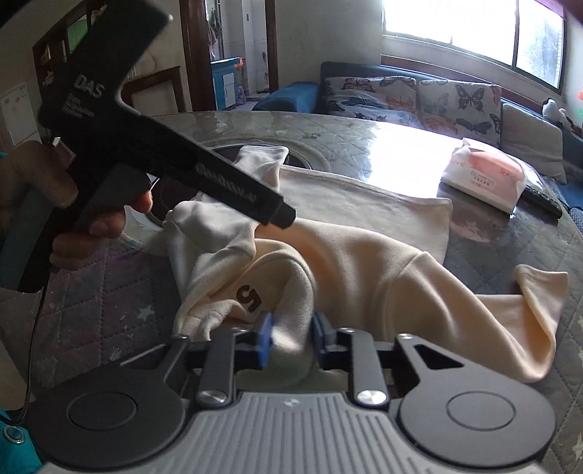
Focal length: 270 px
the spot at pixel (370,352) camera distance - 7.9 cm.
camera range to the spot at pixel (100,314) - 19.8 cm.
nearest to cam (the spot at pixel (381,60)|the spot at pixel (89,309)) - The spot at pixel (89,309).
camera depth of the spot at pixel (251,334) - 9.8 cm.
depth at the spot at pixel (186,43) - 170.8 cm.
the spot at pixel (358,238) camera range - 17.4 cm.
